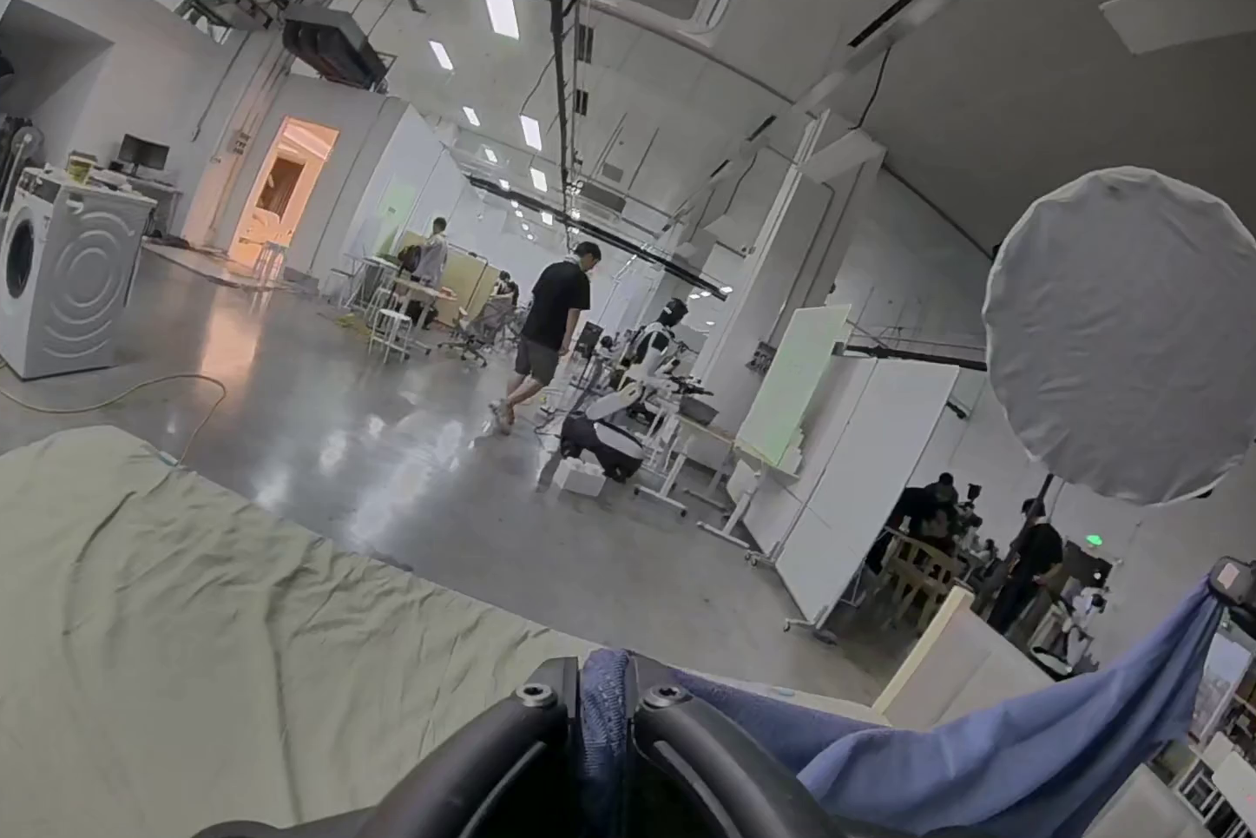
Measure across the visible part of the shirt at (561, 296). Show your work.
True size ≈ 70.9 cm
Opposite edges: (546, 346), (573, 260)
Apparent size = √((573 − 546)² + (346 − 260)²) = 90 px
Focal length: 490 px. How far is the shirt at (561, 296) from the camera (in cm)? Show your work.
Depth = focal length × true size ÷ apparent size = 490 × 70.9 ÷ 90 = 386.0 cm
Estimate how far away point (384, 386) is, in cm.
372.1
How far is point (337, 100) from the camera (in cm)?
518.4
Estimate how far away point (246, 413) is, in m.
2.162
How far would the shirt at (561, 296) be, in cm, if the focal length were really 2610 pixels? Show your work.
Depth = focal length × true size ÷ apparent size = 2610 × 70.9 ÷ 90 = 2056.1 cm
